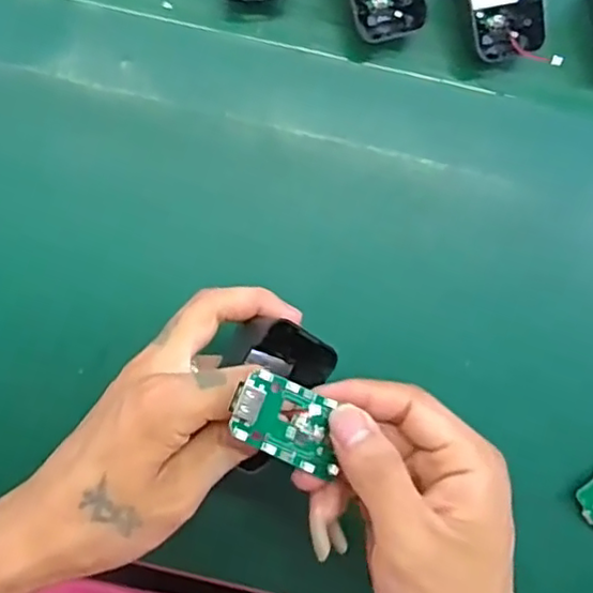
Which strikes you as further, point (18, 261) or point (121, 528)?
point (18, 261)

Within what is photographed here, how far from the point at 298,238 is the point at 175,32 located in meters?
0.144

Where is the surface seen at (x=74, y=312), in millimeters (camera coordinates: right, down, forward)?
(-125, 8, 352)

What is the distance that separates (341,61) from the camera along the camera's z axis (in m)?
0.396

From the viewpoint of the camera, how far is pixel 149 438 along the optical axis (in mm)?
259

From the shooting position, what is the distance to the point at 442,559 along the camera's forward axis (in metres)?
0.266

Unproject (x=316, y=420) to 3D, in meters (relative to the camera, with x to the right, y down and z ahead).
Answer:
(0.007, 0.051, 0.283)

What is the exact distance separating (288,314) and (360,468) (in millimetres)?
77

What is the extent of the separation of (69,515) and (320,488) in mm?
106

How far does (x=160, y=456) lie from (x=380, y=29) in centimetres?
26.9

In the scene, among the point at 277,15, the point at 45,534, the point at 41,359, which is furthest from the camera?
the point at 277,15

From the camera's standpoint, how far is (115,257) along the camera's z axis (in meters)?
0.355

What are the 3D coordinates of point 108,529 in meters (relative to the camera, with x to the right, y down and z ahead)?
(-0.075, 0.090, 0.258)

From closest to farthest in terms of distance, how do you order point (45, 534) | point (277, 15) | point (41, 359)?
1. point (45, 534)
2. point (41, 359)
3. point (277, 15)

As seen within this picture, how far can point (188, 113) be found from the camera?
14.27 inches

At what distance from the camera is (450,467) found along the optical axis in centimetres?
28.3

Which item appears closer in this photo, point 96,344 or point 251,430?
point 251,430

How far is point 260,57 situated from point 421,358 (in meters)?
0.205

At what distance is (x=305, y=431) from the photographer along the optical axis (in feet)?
0.918

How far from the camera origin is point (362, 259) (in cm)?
36.9

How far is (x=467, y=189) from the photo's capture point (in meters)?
0.374

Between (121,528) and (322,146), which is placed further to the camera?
(322,146)

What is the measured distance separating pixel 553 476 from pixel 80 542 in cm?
26.0
